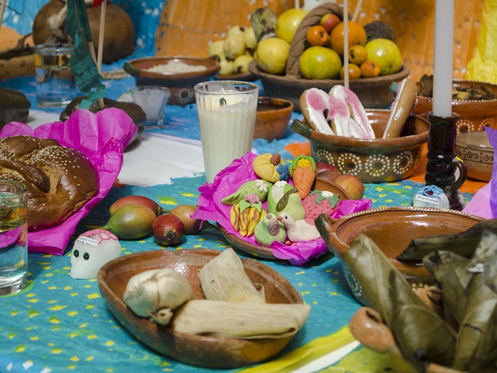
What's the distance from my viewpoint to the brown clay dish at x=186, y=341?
818 mm.
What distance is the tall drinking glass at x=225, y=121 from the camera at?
1255 mm.
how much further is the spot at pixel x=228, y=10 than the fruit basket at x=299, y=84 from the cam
682 mm.
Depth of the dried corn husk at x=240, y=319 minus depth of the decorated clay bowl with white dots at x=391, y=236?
-189 mm.
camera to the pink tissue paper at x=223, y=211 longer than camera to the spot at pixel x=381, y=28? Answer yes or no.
No.
